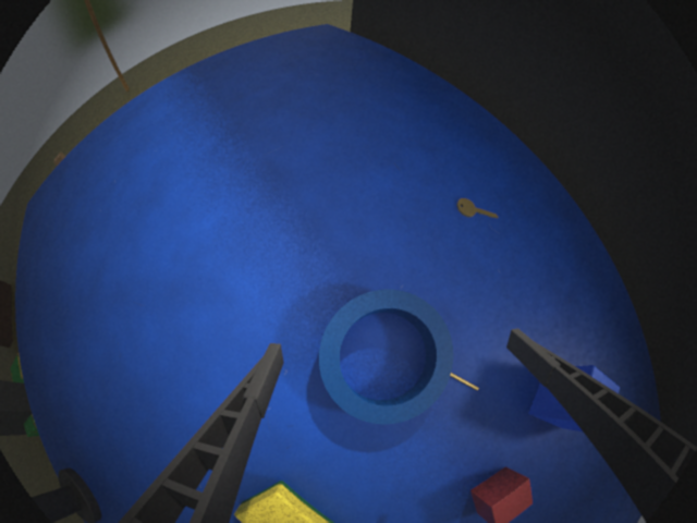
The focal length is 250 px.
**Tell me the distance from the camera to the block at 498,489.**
126 millimeters.

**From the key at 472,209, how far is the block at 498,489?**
298 millimeters.

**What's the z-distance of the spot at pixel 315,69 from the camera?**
348 millimeters.

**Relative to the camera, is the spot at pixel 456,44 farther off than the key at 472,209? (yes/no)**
Yes.

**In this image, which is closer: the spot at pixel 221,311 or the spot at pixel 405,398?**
The spot at pixel 405,398.

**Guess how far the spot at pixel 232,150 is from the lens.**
264 millimeters.

